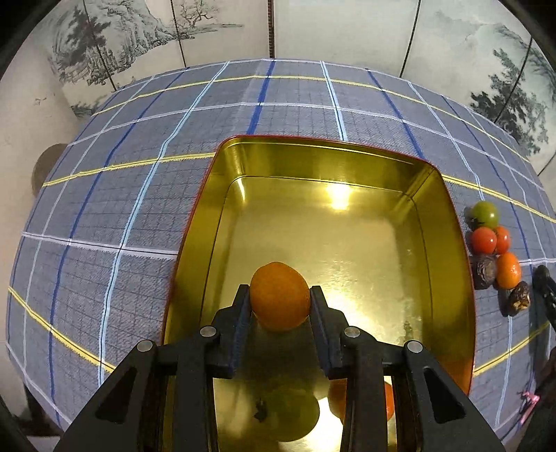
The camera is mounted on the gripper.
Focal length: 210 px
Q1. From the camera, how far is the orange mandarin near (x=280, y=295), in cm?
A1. 10.2cm

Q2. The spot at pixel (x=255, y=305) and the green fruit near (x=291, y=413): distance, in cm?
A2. 6.3cm

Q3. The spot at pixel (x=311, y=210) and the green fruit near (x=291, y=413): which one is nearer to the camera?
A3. the green fruit near (x=291, y=413)

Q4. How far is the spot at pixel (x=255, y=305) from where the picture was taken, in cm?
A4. 10.5cm

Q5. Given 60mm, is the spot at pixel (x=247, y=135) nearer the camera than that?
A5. no

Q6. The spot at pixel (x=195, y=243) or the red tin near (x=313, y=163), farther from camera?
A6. the red tin near (x=313, y=163)

